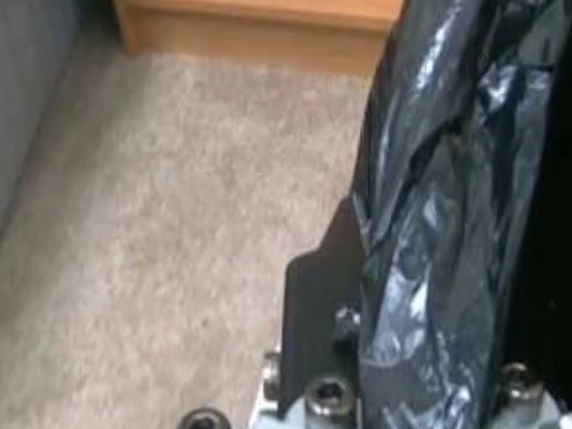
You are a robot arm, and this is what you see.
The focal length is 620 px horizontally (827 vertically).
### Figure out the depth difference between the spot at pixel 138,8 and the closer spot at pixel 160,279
20.1 cm

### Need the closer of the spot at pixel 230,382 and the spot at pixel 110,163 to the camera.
the spot at pixel 230,382

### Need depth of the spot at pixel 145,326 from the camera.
55.3 cm

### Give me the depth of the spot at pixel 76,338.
55.4 cm

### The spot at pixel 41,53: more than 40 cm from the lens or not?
yes

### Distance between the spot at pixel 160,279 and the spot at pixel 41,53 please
28.6 cm

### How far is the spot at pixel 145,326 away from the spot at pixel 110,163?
19.7 cm

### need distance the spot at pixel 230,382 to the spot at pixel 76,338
15.0 cm

